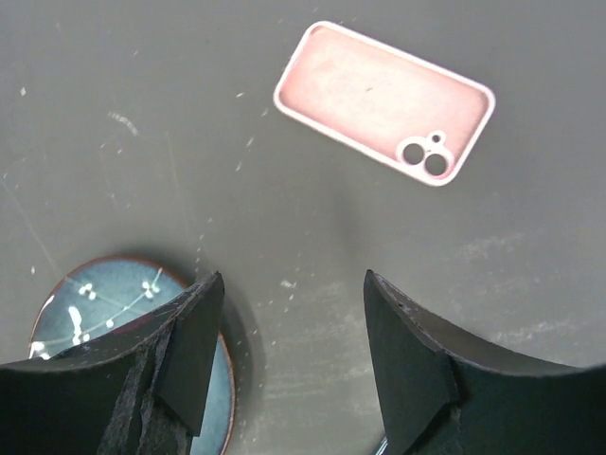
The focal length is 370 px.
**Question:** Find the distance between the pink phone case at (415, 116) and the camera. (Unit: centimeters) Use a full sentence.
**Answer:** Along the camera's viewing axis, the pink phone case at (415, 116) is 27.3cm out.

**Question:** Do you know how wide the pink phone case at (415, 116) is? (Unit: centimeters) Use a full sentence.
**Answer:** The pink phone case at (415, 116) is approximately 8.0cm in width.

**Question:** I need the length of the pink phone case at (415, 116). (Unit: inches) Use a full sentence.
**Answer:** Measured along its longest side, the pink phone case at (415, 116) is about 6.2in.

